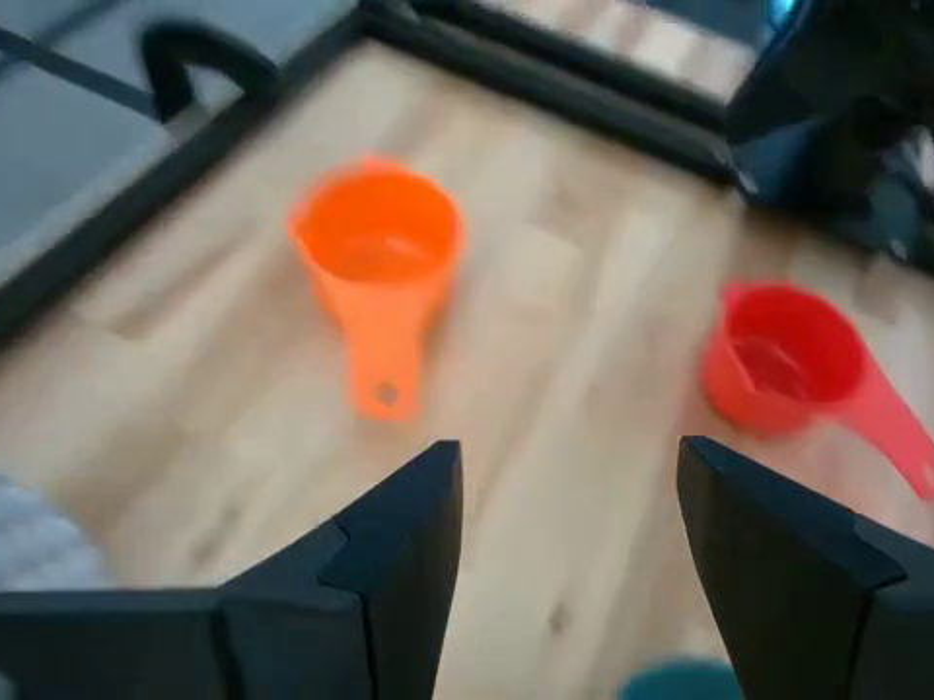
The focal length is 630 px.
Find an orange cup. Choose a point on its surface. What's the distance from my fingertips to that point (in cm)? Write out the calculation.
Where the fingertips would meet: pixel (570, 466), depth ≈ 11.0 cm
Orange cup: pixel (378, 222), depth ≈ 36.5 cm
Ahead = object depth − fingertip depth = 36.5 − 11.0 = 25.5 cm
Right of the fingertips ≈ -8.7 cm
Down from the fingertips ≈ -9.7 cm
Straight-line distance = √(ahead² + right² + down²) = √(25.5² + (-8.7)² + (-9.7)²) = 28.6 cm
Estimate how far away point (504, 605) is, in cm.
28.8
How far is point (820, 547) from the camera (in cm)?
6.6
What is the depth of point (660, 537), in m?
0.316
